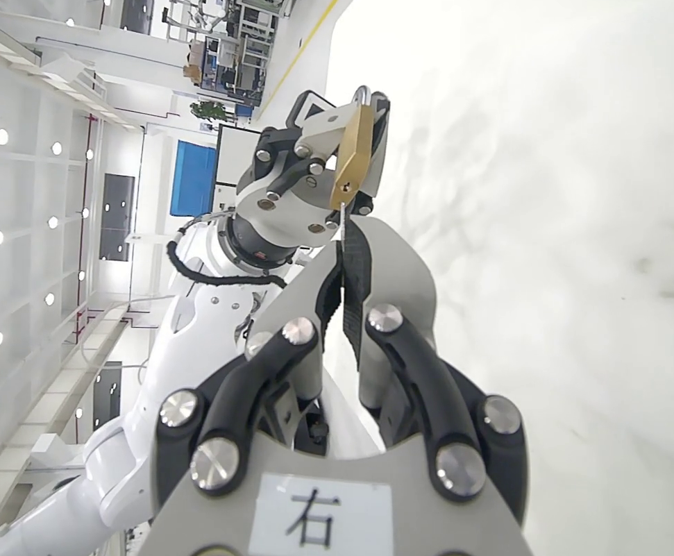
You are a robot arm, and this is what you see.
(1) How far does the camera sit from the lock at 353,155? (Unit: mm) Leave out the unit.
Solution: 149
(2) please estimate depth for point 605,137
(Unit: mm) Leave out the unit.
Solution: 158
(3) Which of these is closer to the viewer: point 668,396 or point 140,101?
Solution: point 668,396
